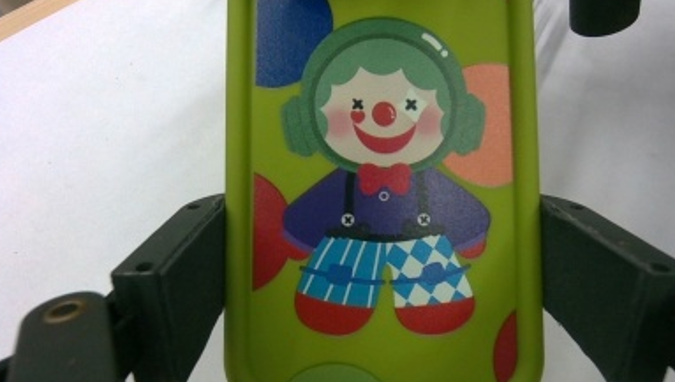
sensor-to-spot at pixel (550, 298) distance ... 8 cm
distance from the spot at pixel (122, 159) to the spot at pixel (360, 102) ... 19 cm
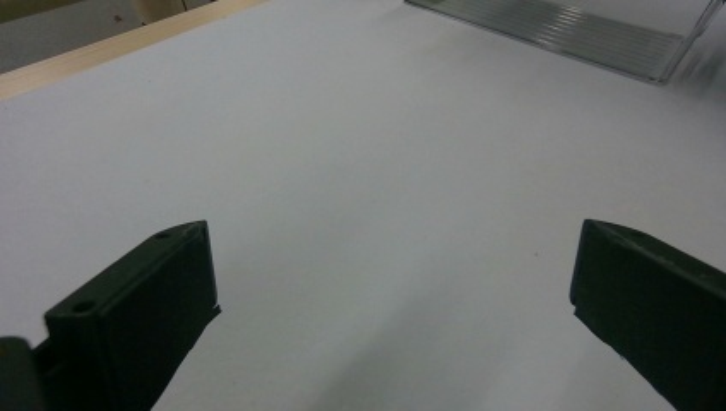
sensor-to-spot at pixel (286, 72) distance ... 30 cm
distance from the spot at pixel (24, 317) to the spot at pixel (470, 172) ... 24 cm
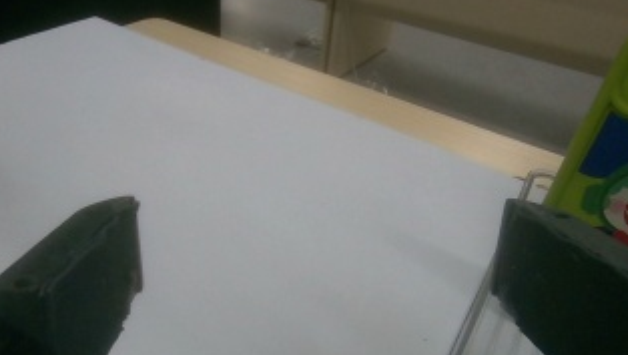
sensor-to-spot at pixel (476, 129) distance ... 45 cm
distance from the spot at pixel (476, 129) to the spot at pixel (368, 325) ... 28 cm
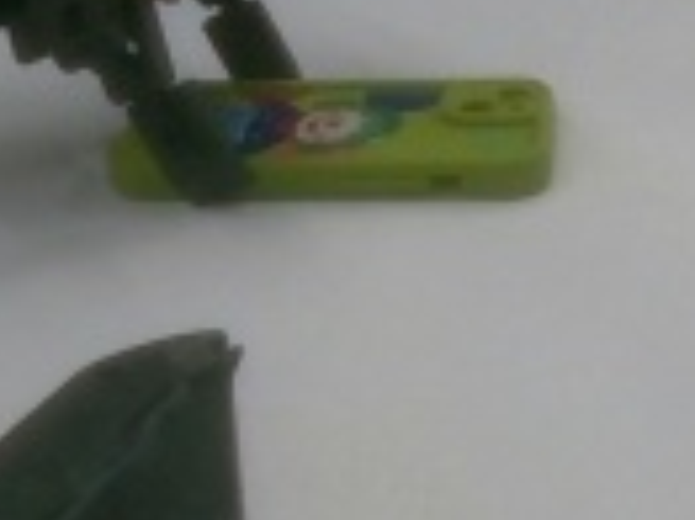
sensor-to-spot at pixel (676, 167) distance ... 40 cm
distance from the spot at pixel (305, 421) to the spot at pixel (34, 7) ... 17 cm
